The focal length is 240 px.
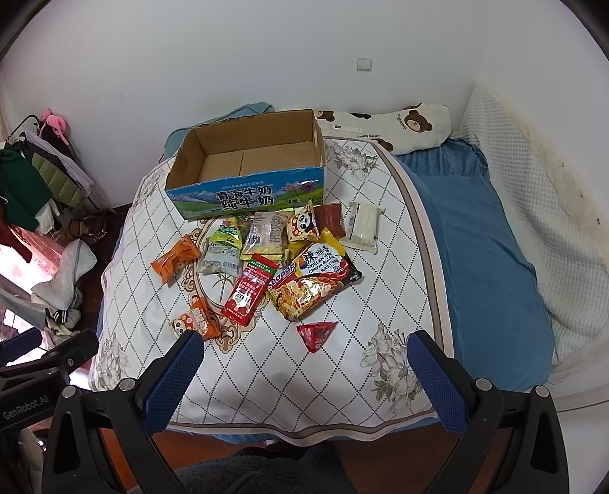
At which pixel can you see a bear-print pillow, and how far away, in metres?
(402,124), 1.247 metres

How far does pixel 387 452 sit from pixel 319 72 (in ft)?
6.96

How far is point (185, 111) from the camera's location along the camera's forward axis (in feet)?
4.10

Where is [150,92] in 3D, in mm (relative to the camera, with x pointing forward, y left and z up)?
(1071, 949, 979)

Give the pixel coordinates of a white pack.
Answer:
[362,227]

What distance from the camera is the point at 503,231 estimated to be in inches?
37.96

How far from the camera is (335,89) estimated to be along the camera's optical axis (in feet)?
3.98

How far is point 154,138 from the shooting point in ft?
4.47

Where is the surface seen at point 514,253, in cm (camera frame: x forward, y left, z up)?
(88.4, -104.2, -1.3)

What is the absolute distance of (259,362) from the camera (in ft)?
1.49

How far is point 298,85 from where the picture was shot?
46.90 inches

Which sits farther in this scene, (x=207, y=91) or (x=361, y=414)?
(x=207, y=91)

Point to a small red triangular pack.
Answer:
(316, 334)

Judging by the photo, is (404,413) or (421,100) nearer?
(404,413)

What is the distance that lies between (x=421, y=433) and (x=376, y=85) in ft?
6.57

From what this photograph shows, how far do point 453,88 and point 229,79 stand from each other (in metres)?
1.37

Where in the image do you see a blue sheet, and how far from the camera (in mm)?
(473,246), 949 mm

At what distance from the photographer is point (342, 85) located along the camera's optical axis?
1190 millimetres

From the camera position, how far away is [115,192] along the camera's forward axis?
168.9 centimetres

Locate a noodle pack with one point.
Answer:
(313, 284)

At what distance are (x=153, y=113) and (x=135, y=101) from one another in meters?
0.16

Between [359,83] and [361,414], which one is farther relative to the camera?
[359,83]
